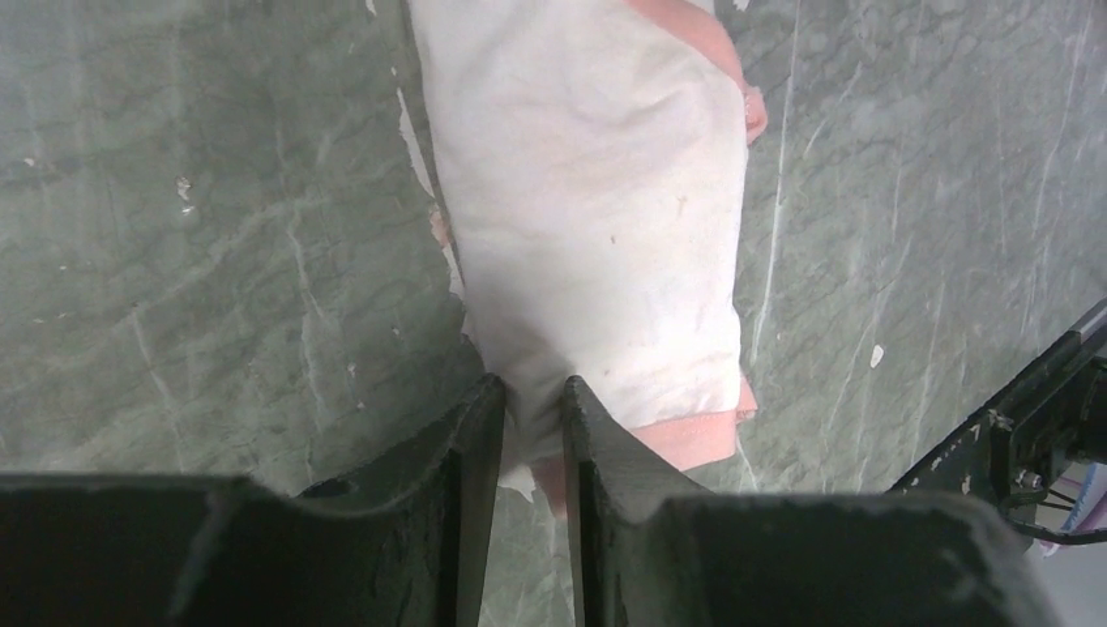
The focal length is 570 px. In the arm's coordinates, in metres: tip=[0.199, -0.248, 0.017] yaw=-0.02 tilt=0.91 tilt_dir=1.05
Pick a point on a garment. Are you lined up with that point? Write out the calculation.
Garment: at (586, 92)
Going straight down, the gripper lands at: (528, 383)
Offset right in the image ≈ 0.011 m
Offset up in the image ≈ 0.073 m
Image right, in the arm's axes = (cos(yaw), sin(yaw)) = (cos(-0.02), sin(-0.02)) = (1.000, -0.020)
Image up, in the arm's axes = (-sin(yaw), cos(yaw)) = (0.020, 1.000)
Move = offset right × image right + offset up × image up = 0.011 × (1.000, -0.020) + 0.073 × (0.020, 1.000) = (0.012, 0.073) m
New position = tip + move = (0.199, -0.248) + (0.012, 0.073) = (0.211, -0.175) m
Distance to move = √(0.012² + 0.073²) = 0.074 m
Lined up (within 0.02 m)? 0.074 ≥ 0.02, so no
